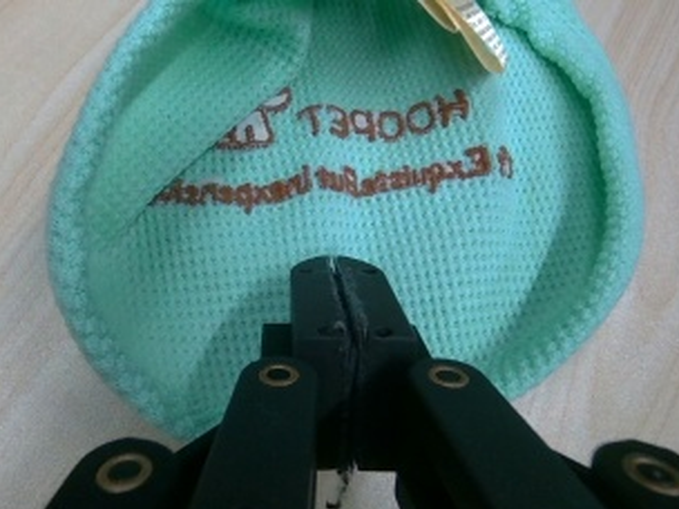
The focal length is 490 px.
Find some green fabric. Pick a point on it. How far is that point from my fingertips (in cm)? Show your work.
Where the fingertips would meet: at (331, 300), depth ≈ 11.4 cm
Green fabric: at (499, 228), depth ≈ 10.5 cm
Forward = object depth - fingertip depth = 10.5 - 11.4 = -0.9 cm
Right of the fingertips ≈ 3.6 cm
Down from the fingertips ≈ -1.6 cm
Distance = sqrt(forward^2 + right^2 + down^2) = sqrt((-0.9)^2 + 3.6^2 + (-1.6)^2) = 4.0 cm
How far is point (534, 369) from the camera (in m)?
0.114
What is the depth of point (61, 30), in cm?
13.2
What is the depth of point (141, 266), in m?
0.096
